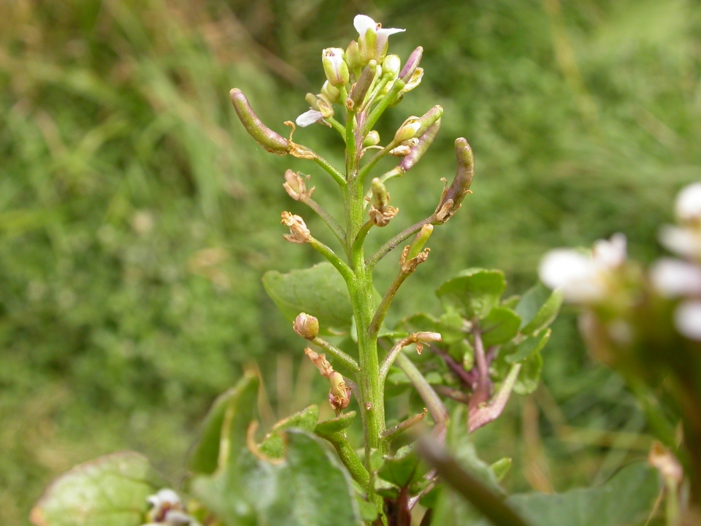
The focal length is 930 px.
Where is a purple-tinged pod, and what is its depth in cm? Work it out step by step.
Location: (458, 182)
Opposite edges: (442, 223), (469, 145)
Span in pixels = √((469 - 442)² + (223 - 145)²) = 83 px
True span ≈ 1.2 cm
Depth = focal length · true span / span in pixels = 930 · 1.2 / 83 = 13.4 cm
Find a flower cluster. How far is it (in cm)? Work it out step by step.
Location: (362, 76)
Opposite edges: (299, 126), (404, 29)
Span in pixels = √((404 - 299)² + (126 - 29)²) = 143 px
True span ≈ 2.1 cm
Depth = focal length · true span / span in pixels = 930 · 2.1 / 143 = 13.7 cm
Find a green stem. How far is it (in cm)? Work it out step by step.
Location: (396, 241)
Opposite edges: (366, 264), (434, 215)
Span in pixels = √((434 - 366)² + (264 - 215)²) = 84 px
True span ≈ 1.2 cm
Depth = focal length · true span / span in pixels = 930 · 1.2 / 84 = 13.3 cm
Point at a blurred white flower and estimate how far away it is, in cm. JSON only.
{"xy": [583, 269], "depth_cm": 9.5}
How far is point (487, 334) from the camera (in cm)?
15.4
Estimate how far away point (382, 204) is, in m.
0.129
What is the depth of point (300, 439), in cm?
11.2
